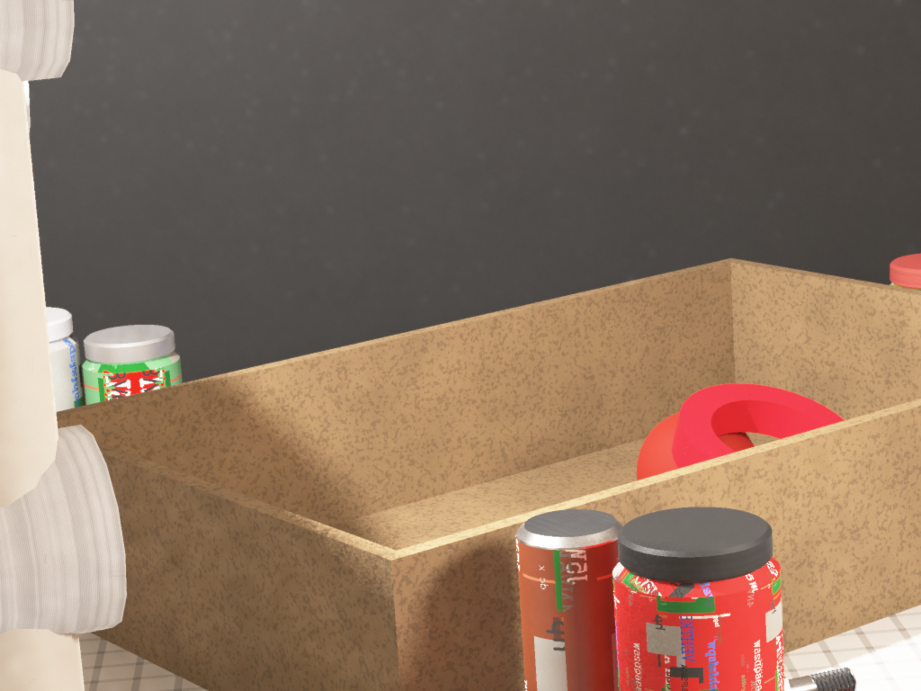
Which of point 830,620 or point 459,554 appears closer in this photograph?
point 459,554

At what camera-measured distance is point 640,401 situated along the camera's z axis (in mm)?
1812

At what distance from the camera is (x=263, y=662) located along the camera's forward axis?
4.344ft

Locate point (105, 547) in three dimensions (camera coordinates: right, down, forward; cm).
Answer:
(-15.5, 8.8, 107.8)

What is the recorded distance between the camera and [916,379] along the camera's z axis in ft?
5.626

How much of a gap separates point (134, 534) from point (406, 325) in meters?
0.669

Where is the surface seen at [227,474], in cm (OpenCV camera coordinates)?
(-15.2, 8.4, 160.3)

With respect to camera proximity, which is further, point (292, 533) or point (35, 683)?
point (292, 533)

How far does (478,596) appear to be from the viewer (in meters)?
1.239

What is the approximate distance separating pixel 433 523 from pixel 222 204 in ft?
1.568

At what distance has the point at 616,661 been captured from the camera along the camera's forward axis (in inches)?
46.91

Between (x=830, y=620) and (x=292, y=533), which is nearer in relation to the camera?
(x=292, y=533)

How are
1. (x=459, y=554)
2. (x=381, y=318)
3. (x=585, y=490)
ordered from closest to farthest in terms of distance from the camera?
(x=459, y=554) < (x=585, y=490) < (x=381, y=318)

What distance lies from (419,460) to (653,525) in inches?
21.94

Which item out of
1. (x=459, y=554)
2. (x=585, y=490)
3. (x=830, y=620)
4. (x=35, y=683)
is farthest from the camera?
(x=585, y=490)

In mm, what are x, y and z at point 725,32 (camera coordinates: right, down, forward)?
(217, -256, 2021)

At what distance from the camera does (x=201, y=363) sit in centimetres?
205.5

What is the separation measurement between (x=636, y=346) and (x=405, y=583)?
2.045 feet

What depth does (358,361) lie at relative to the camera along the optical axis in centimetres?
165.3

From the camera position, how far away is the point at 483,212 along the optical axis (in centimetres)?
204.1

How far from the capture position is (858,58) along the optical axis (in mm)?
2033

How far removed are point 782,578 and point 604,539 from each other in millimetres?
225

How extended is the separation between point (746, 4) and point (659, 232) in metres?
0.201
